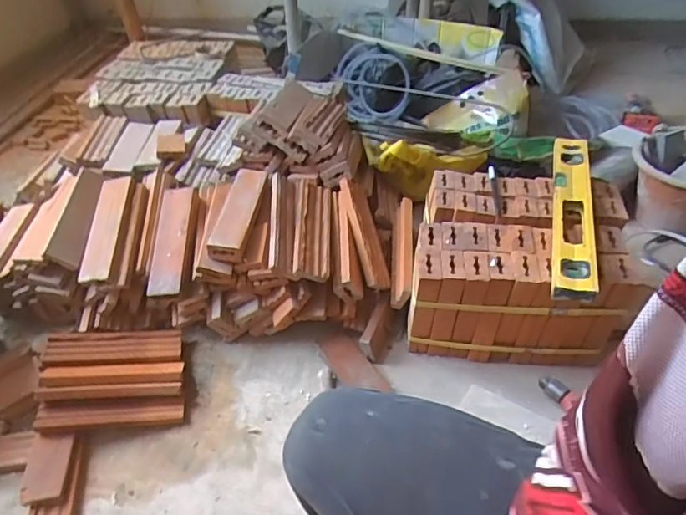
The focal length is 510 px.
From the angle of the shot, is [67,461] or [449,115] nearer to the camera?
[67,461]

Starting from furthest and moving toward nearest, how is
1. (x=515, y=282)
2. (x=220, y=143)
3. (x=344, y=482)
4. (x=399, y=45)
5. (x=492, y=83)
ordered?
(x=399, y=45)
(x=492, y=83)
(x=220, y=143)
(x=515, y=282)
(x=344, y=482)

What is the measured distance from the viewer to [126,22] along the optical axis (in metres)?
1.90

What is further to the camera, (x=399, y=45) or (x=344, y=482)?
(x=399, y=45)

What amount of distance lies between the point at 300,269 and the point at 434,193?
29.8 centimetres

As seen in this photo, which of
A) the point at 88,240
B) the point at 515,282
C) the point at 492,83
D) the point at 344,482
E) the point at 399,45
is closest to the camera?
the point at 344,482

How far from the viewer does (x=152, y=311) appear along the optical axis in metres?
1.00

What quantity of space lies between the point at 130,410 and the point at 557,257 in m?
0.75

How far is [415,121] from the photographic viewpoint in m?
1.45

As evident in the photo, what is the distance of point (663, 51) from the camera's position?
178.9 cm

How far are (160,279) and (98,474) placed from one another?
0.33 meters

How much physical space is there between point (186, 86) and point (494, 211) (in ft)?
2.89

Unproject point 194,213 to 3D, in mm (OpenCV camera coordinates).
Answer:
(-292, -86, 992)

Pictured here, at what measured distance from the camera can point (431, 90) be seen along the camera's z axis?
137.0 cm

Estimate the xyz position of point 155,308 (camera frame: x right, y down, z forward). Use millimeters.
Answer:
(-371, 100, 1001)

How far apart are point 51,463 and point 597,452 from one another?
812 millimetres

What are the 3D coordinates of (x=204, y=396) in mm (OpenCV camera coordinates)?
(-253, 254, 922)

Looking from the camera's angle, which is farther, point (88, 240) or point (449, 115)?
point (449, 115)

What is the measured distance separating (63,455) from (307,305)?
46.3 centimetres

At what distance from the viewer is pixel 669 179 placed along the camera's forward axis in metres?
1.09

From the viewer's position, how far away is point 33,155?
1556 mm

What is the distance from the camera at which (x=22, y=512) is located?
78.5 centimetres

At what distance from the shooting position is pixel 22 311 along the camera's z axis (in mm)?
1036
